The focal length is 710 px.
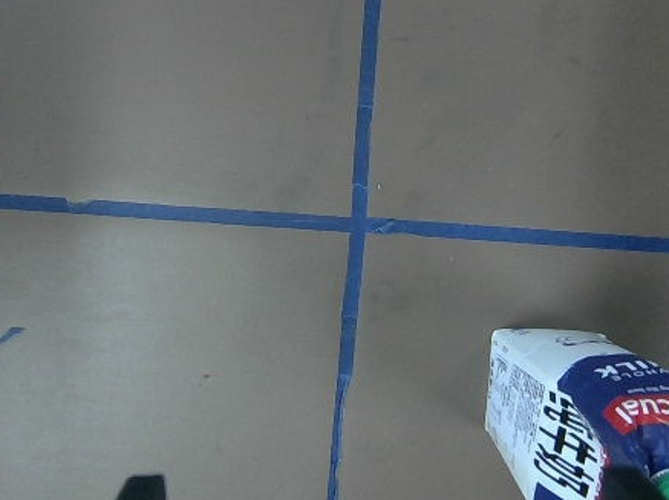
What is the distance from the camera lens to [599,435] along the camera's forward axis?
1.072 ft

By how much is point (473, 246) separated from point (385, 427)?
0.448 feet

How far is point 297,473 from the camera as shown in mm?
492

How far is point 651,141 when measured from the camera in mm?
457

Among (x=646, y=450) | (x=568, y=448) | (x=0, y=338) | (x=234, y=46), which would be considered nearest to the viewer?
(x=646, y=450)

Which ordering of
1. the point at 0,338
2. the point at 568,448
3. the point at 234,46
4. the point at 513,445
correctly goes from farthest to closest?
1. the point at 0,338
2. the point at 234,46
3. the point at 513,445
4. the point at 568,448

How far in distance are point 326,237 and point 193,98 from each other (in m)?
0.124

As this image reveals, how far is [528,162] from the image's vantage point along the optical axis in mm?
459

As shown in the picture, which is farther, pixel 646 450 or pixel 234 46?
pixel 234 46

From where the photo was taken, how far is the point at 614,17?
44.4 centimetres

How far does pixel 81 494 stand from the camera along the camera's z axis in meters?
0.493

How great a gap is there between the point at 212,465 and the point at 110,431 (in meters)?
0.072

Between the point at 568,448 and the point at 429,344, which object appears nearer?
the point at 568,448

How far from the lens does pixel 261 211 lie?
0.463 m

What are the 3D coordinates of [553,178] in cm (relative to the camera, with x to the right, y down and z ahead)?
(14.1, -4.7, 46.0)

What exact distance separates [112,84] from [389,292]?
0.733 feet

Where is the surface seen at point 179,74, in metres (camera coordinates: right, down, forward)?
(-0.098, -0.112, 0.448)

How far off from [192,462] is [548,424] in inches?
9.61

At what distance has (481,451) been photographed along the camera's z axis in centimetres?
49.1

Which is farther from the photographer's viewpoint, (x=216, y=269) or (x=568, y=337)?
(x=216, y=269)

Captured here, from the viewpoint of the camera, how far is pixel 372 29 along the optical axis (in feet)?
1.457

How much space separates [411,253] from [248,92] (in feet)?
0.484

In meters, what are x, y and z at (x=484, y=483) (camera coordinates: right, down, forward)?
(0.103, 0.161, 0.495)
